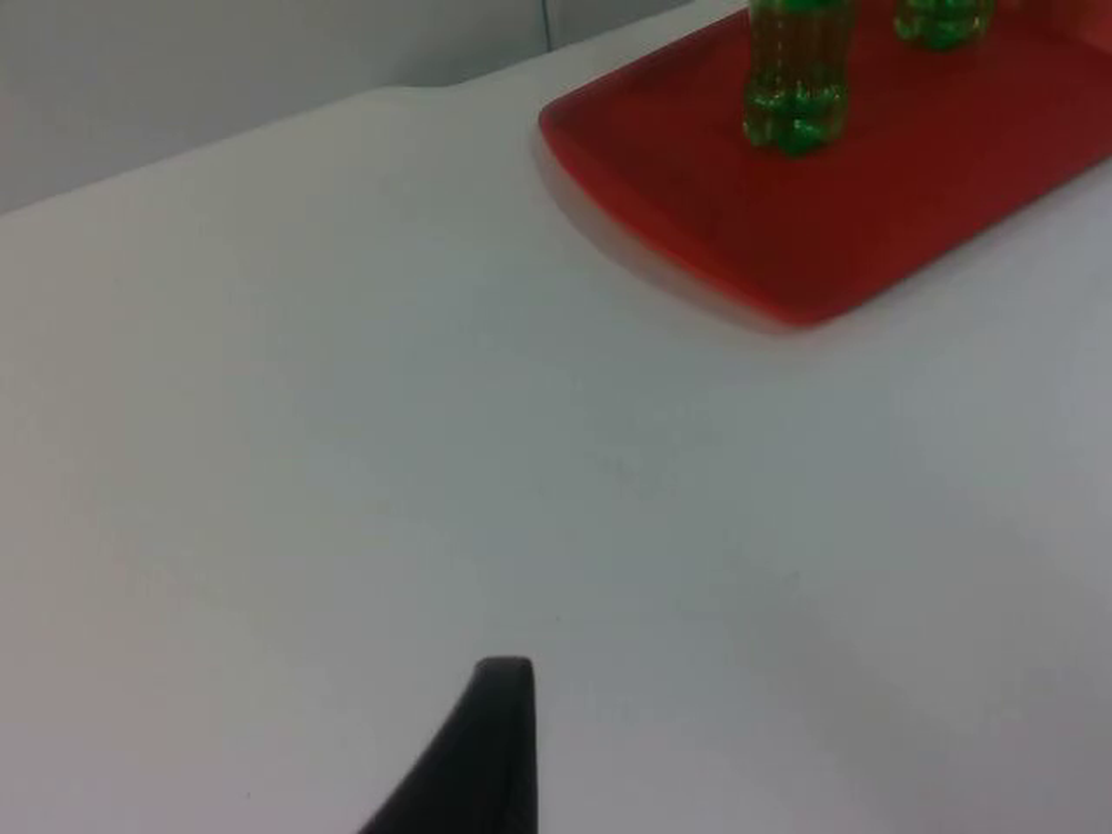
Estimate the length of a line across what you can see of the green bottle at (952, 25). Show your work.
Actual size ≈ 5.8 cm
Opposite edges: (895, 25), (987, 25)
Apparent size = 987 − 895 = 92 px
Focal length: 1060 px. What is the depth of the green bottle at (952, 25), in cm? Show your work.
Distance = focal length × actual size ÷ apparent size = 1060 × 5.8 ÷ 92 = 66.8 cm
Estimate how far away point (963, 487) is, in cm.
48.3
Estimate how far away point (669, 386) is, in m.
0.540
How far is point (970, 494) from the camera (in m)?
0.480
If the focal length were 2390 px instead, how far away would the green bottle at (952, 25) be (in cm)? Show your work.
Distance = focal length × actual size ÷ apparent size = 2390 × 5.8 ÷ 92 = 150.7 cm
